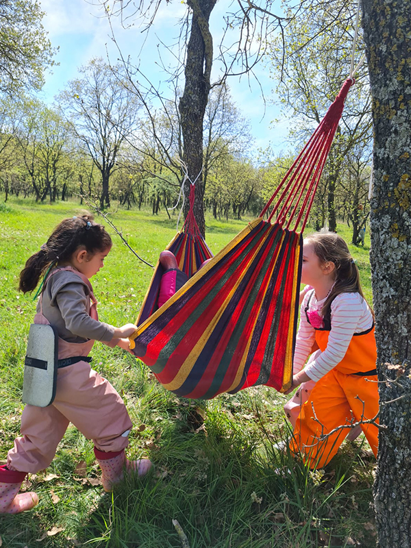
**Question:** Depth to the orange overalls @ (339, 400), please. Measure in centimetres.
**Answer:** ~156.8cm.

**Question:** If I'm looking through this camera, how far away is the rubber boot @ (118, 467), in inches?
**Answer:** ~59.2in.

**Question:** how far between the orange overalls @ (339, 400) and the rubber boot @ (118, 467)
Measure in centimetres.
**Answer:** ~85.4cm.

